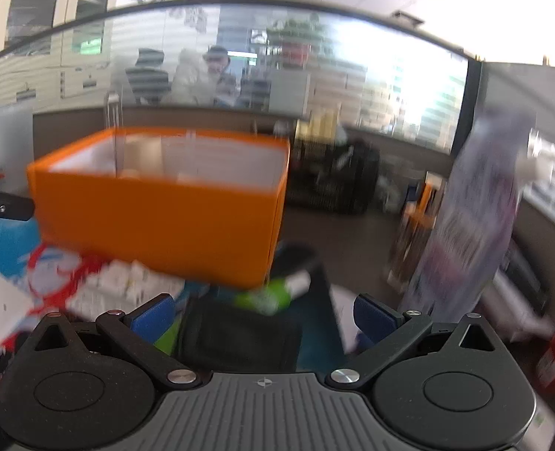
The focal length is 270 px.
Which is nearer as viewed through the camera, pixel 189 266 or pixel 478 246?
pixel 478 246

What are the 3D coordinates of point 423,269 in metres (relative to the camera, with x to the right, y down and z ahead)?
(0.125, 0.037, 0.213)

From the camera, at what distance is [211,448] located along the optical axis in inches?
1.37

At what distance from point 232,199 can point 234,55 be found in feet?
1.148

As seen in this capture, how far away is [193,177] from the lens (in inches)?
15.92

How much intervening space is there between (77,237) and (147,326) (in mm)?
219

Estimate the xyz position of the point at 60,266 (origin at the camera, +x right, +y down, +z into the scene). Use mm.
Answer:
(-234, 44, 231)

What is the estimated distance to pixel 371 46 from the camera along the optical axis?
393 mm

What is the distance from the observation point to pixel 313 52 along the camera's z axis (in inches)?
16.06

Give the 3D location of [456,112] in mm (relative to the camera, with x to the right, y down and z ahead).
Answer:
(357, -222, 431)

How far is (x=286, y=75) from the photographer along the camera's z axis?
432 millimetres

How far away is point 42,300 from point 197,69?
17.17 inches

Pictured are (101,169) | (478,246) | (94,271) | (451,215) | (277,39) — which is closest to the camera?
(478,246)

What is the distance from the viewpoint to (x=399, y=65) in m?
0.404

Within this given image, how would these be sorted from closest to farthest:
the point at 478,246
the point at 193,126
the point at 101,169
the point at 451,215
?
1. the point at 478,246
2. the point at 451,215
3. the point at 101,169
4. the point at 193,126

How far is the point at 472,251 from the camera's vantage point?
15.4 cm

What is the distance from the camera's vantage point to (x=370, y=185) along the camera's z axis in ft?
1.369

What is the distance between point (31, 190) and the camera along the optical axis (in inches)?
8.53

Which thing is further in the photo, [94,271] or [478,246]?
[94,271]

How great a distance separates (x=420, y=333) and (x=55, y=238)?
1.128ft

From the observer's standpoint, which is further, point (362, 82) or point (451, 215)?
point (362, 82)

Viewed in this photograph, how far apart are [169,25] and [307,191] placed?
401 millimetres

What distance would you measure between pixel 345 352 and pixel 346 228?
219 mm
